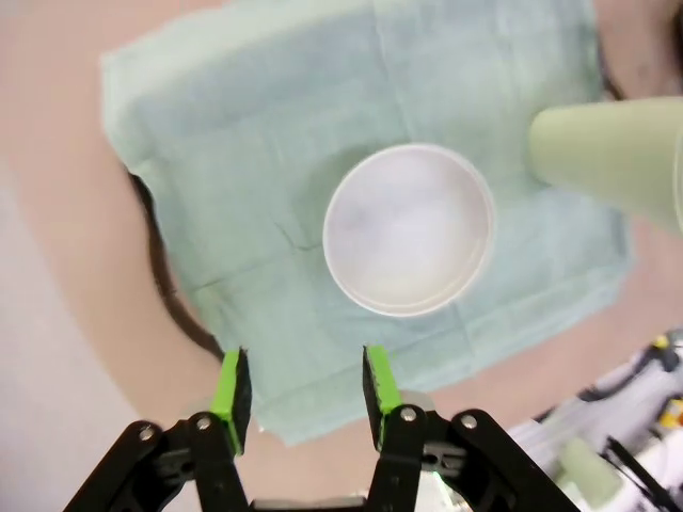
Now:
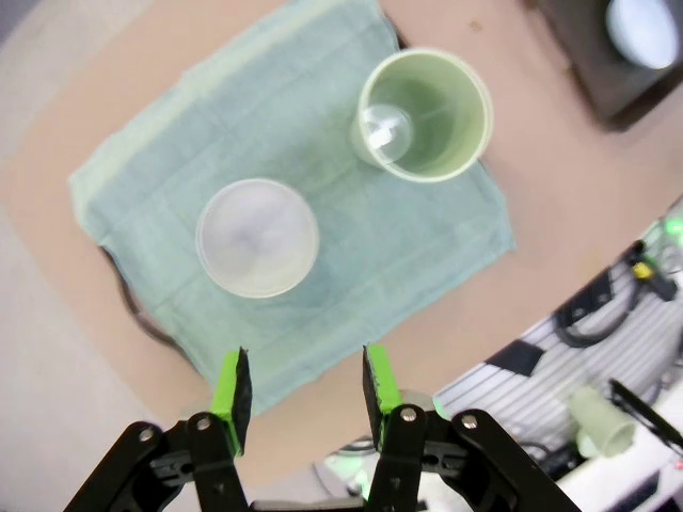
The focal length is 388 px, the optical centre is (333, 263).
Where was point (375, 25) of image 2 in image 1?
[584, 26]
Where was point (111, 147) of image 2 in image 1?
[195, 30]
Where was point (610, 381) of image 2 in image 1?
[609, 438]
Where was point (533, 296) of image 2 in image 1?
[607, 353]
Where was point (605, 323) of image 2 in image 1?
[613, 382]
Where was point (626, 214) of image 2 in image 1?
out of view
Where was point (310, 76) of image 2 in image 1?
[506, 46]
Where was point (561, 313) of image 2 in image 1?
hidden
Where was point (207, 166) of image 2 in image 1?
[343, 106]
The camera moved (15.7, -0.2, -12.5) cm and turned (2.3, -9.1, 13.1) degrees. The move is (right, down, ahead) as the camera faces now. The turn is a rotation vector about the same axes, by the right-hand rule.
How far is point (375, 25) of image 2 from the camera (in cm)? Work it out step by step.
Match in image 1: (584, 26)
Lens distortion: too large to triangulate
Depth: about 33.6 cm
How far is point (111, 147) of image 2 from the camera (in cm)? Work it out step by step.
Match in image 1: (195, 30)
Lens distortion: too large to triangulate
Depth: about 37.5 cm
